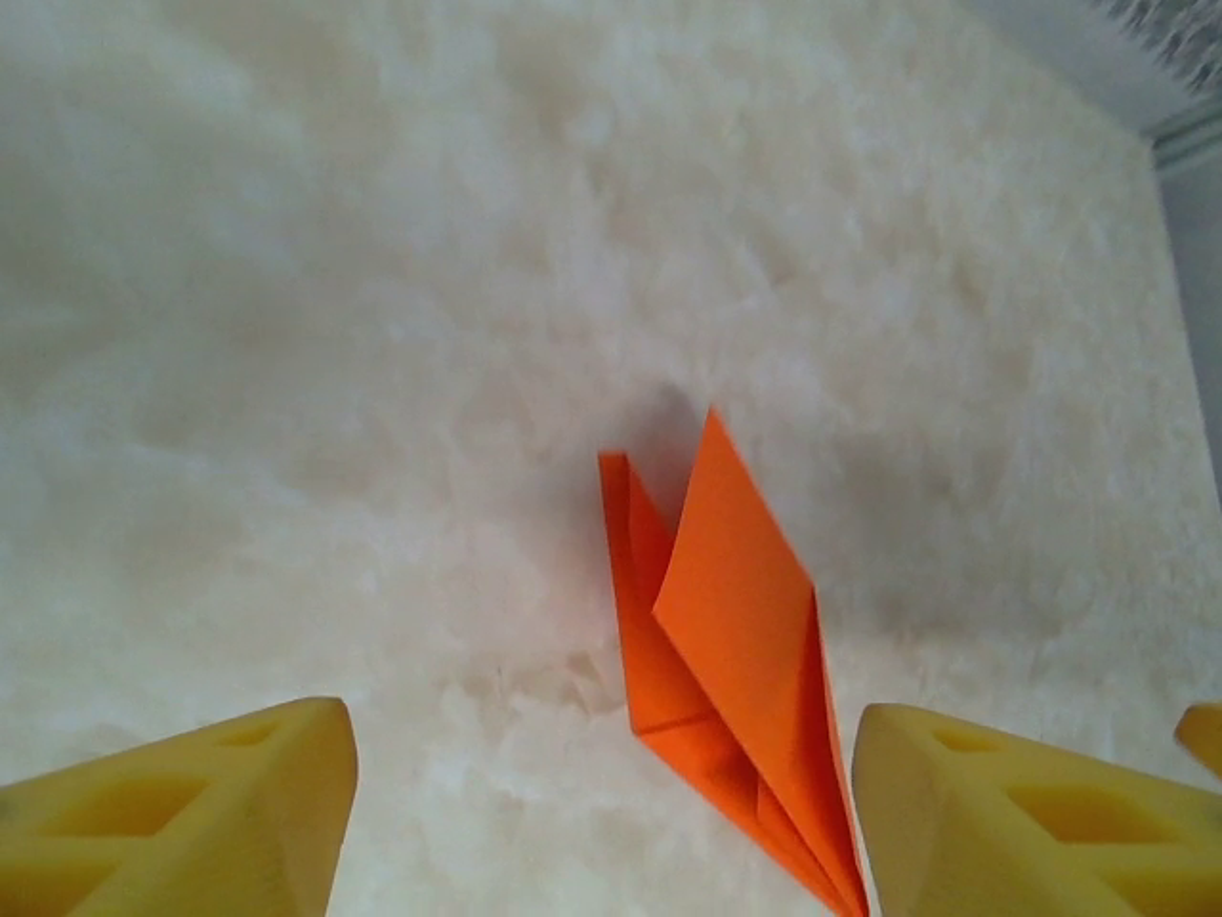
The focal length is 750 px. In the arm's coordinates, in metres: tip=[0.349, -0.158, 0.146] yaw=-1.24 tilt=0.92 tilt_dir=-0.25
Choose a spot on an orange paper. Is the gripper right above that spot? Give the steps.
Orange paper: pixel (718, 612)
Going straight down, the gripper lands at: (309, 699)
Error right in the image ~ 0.108 m
Error up in the image ~ 0.026 m
Image right, in the arm's axes = (cos(yaw), sin(yaw)) = (cos(-1.24), sin(-1.24)) = (0.325, -0.946)
Image up, in the arm's axes = (-sin(yaw), cos(yaw)) = (0.946, 0.325)
Move = error right * image right + error up * image up = 0.108 * (0.325, -0.946) + 0.026 * (0.946, 0.325) = (0.060, -0.094) m
Target = tip + move = (0.349, -0.158) + (0.060, -0.094) = (0.409, -0.252) m
Length of the move = sqrt(0.060**2 + (-0.094)**2) = 0.112 m
Lined up (within 0.02 m)? 0.112 >= 0.02, so no
